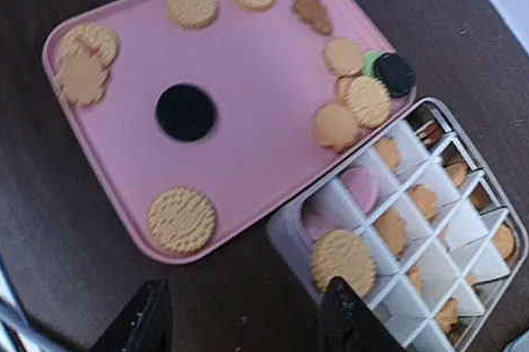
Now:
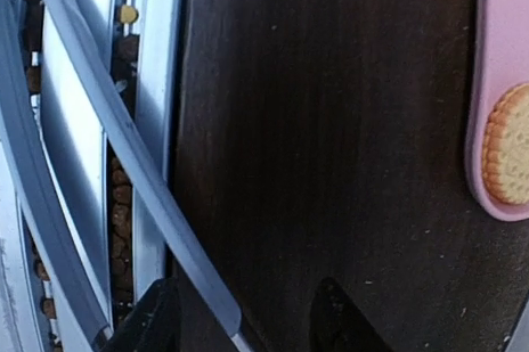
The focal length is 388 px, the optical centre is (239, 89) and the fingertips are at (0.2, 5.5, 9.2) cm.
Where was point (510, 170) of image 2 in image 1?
[170, 240]
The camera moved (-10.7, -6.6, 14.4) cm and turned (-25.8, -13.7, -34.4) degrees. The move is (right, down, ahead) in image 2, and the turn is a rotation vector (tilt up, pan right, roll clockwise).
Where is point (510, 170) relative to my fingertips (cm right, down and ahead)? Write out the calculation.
Same point in image 1: (170, 240)
Lens distortion: too large to triangulate
Depth: about 12.1 cm
Right of the camera: about 10.4 cm
Down from the camera: about 3.1 cm
Offset = (right, down, depth) - fingertips = (10.4, 3.1, 12.1) - (0.2, 5.5, 9.2) = (10.2, -2.4, 2.9) cm
If I closed now, would that point be between the fingertips? no
